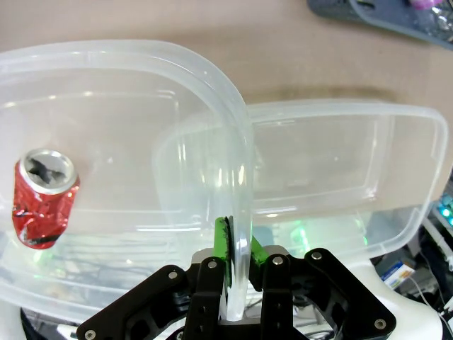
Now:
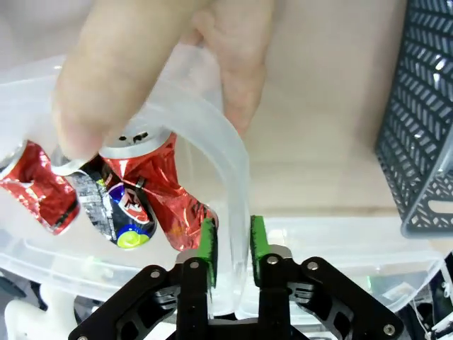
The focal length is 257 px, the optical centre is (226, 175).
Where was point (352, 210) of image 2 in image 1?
[309, 91]
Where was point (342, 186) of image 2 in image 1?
[285, 55]
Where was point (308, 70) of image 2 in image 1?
out of view
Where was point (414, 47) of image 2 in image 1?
out of view
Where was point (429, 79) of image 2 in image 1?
out of view
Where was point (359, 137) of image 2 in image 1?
out of view
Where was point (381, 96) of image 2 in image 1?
out of view
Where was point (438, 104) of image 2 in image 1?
out of view
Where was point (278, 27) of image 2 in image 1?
out of view
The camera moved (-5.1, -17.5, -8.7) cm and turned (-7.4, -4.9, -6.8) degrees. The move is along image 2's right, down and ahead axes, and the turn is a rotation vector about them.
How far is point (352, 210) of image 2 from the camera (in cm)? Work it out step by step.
Same point in image 1: (309, 91)
Lens distortion: too large to triangulate
Estimated depth ~ 35.3 cm
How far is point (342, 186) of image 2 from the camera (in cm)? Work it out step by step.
Same point in image 1: (285, 55)
Lens distortion: too large to triangulate
Estimated depth ~ 32.9 cm
